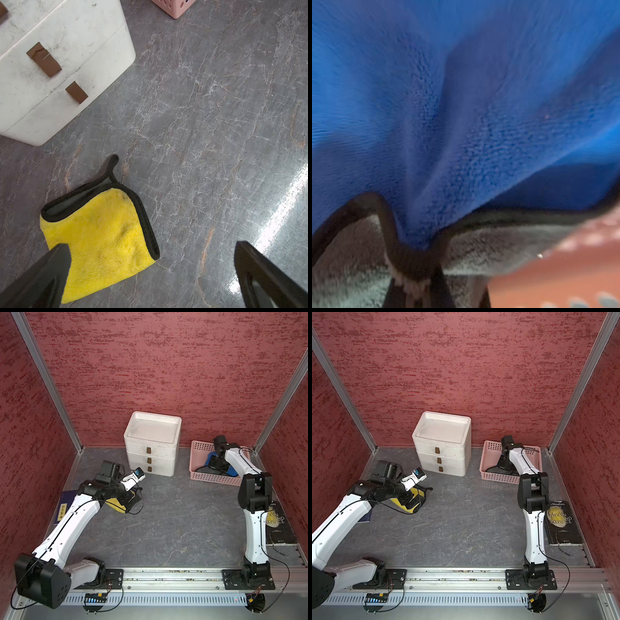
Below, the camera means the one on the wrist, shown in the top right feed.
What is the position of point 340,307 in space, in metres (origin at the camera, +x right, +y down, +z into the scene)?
(-0.055, 0.062, 0.094)

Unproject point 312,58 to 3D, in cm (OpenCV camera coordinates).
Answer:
(-7.9, -4.6, 10.2)

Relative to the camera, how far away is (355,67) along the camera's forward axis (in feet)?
0.35

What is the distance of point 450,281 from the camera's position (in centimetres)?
9.9

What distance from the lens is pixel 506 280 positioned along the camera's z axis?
0.521 feet

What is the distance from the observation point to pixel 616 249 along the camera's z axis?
163 mm

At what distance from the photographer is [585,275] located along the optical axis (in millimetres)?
166

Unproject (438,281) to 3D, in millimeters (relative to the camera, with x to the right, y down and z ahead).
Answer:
(-10, 39, 78)

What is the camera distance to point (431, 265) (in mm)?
84

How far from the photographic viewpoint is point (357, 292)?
9.5 cm

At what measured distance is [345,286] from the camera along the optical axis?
93 millimetres

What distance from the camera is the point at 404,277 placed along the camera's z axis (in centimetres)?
7.7
